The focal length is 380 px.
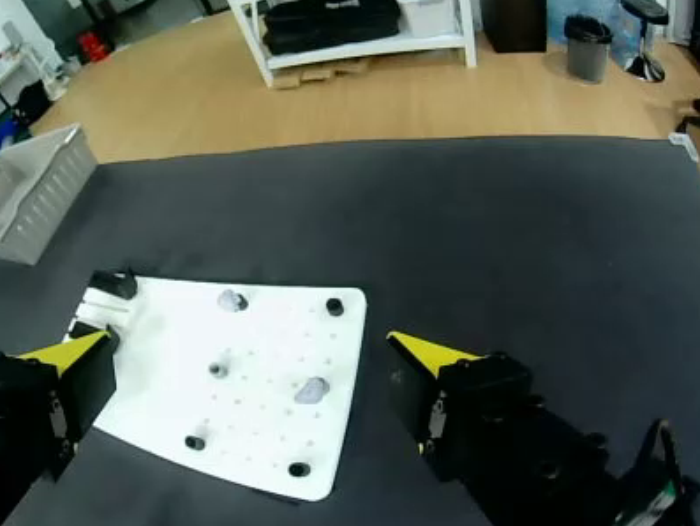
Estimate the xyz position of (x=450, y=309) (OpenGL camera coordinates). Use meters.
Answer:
(0.076, -0.036, -0.273)

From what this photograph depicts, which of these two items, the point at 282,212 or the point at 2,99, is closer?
the point at 282,212

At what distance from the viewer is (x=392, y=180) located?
1.154 feet

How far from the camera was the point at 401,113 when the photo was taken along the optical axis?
155.7 centimetres

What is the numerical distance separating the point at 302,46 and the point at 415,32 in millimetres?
623

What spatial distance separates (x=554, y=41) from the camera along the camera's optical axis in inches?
63.33

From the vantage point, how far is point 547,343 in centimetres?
24.2

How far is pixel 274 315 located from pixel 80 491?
0.808 feet

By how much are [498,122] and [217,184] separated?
1.366 meters

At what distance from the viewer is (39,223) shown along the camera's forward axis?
39.5cm

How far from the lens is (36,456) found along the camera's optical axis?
0.049m

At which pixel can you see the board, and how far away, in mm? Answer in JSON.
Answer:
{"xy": [253, 424], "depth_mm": 245}

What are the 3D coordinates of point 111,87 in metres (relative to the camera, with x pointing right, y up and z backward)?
(-2.150, 1.606, -2.652)

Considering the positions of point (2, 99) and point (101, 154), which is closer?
point (101, 154)

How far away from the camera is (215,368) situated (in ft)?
0.866

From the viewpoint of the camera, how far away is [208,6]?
3.001m

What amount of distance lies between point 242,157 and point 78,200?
28.9 centimetres

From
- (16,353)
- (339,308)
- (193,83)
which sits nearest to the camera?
(339,308)
